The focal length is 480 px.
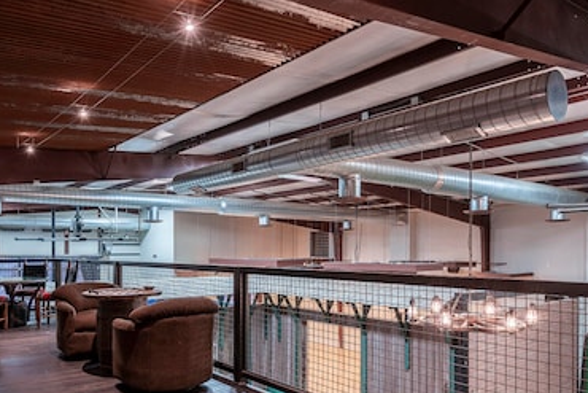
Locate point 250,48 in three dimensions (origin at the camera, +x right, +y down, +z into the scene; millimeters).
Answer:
(-321, -1019, 3489)

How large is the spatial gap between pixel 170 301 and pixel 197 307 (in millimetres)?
235

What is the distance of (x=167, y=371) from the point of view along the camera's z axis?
3.45 m

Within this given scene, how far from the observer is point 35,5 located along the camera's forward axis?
2.79m

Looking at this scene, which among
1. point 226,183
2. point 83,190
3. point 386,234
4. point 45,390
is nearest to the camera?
point 45,390

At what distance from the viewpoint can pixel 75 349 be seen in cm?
460

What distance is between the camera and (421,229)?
1340cm

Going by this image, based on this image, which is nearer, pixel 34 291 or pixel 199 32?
pixel 199 32

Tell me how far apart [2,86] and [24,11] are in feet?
4.61

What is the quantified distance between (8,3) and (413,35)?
2.63 m

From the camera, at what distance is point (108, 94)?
4271 millimetres

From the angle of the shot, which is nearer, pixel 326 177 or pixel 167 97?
pixel 167 97

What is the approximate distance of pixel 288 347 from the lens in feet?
30.3

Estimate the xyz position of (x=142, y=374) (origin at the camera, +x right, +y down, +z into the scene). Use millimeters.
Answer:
(-1159, 1356, 3442)

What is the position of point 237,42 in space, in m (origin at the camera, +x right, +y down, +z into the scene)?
(-0.40, -1.03, 3.38)

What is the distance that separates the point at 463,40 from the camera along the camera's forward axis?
107 inches

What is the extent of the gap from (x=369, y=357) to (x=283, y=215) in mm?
4329

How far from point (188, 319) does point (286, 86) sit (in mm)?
2421

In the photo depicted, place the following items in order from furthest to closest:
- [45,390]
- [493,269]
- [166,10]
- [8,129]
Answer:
[493,269], [8,129], [45,390], [166,10]

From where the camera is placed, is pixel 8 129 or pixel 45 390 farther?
pixel 8 129

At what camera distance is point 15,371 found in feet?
13.7

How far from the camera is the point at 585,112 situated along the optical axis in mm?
5461

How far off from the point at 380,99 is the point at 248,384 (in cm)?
310
